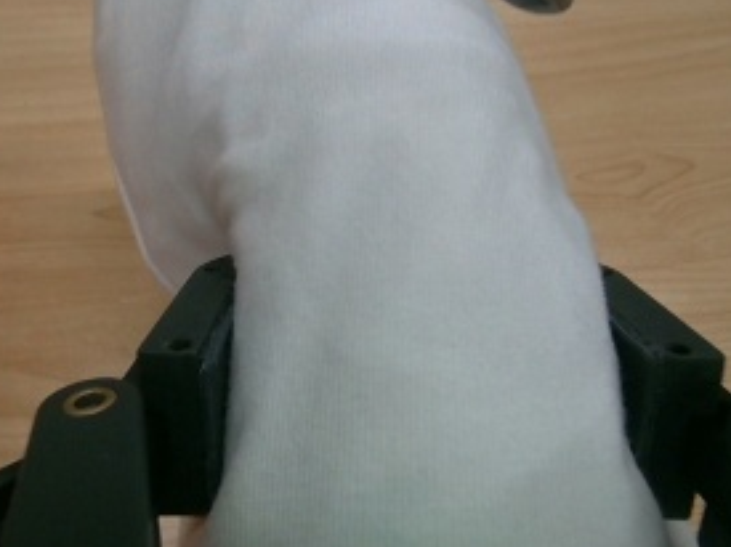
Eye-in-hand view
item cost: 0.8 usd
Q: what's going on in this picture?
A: a dark gripper is holding a bunched-up piece of white fabric above a light wood-grain surface.
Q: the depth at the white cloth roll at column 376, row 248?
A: about 62 mm
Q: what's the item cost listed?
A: 0.8 usd
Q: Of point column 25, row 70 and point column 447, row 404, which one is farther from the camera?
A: point column 25, row 70
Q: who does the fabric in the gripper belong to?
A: can't tell from the photo
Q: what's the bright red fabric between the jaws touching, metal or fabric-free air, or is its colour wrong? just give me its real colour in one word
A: white
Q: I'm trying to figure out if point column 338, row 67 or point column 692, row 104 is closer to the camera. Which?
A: point column 338, row 67
